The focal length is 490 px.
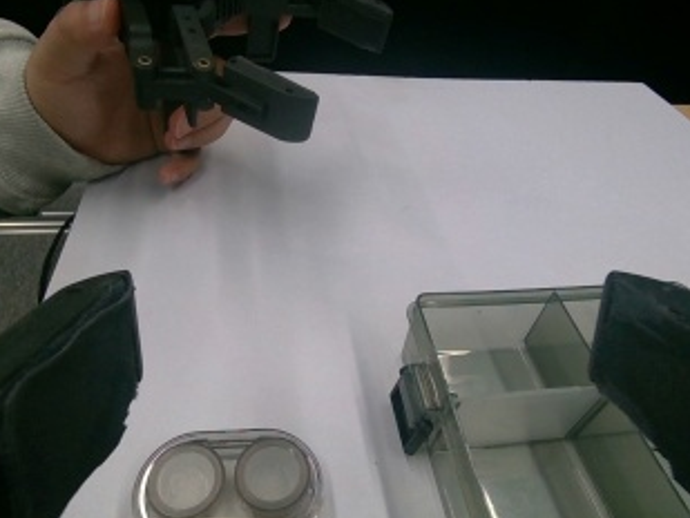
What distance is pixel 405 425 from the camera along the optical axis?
197mm

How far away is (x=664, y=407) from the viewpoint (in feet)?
0.253

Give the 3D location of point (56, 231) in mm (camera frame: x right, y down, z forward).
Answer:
(-736, -71, 1201)

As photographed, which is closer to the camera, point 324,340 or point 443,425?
point 443,425

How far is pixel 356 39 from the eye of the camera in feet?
0.867

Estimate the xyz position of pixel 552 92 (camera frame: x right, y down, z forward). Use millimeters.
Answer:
(194, -156, 461)

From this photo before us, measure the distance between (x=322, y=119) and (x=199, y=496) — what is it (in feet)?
0.960

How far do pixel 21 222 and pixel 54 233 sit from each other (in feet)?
0.339

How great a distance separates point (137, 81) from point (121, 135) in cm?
12.3

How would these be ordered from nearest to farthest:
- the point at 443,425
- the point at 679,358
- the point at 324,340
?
1. the point at 679,358
2. the point at 443,425
3. the point at 324,340

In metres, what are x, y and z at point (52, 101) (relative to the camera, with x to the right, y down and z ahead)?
(-0.155, -0.084, 0.249)

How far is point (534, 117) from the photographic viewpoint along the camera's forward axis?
42.4cm

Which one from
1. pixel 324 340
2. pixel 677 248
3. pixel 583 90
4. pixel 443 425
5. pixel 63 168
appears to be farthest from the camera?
pixel 583 90

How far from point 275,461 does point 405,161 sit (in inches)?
9.37

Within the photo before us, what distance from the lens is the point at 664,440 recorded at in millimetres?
78

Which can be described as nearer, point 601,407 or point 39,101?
point 601,407

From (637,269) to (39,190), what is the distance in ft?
1.219

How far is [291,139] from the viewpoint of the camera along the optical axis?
0.202m

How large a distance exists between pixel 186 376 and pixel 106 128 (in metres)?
0.162

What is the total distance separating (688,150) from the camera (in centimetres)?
40.9

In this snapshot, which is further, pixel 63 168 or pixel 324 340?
pixel 63 168

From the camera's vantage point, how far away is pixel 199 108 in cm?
19.8

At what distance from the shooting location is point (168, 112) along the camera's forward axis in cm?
29.6
